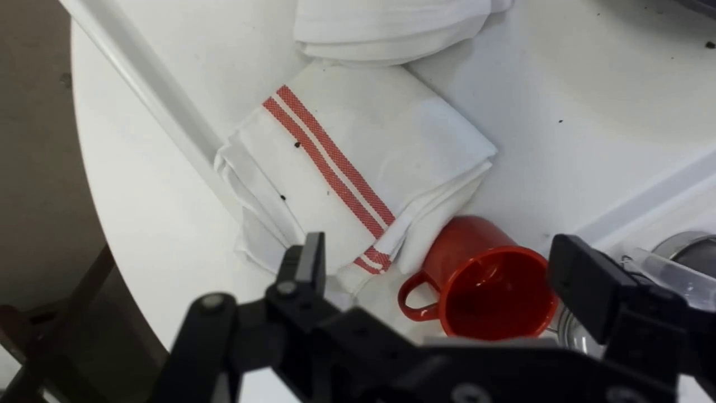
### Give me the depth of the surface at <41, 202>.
It's 44.9in away.

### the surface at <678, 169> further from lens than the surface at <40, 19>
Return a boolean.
False

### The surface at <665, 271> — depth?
Maybe 13.7in.

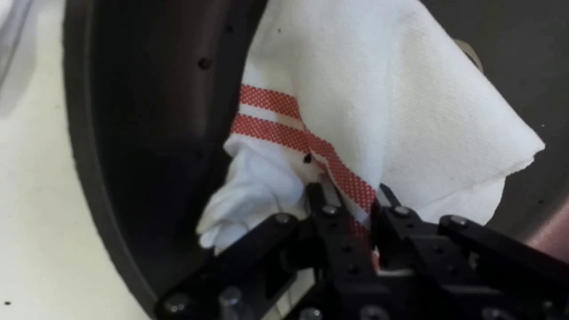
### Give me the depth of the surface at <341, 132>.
It's 5.5in away.

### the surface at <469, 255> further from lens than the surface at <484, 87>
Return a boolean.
False

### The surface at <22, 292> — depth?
Maybe 6.8in.

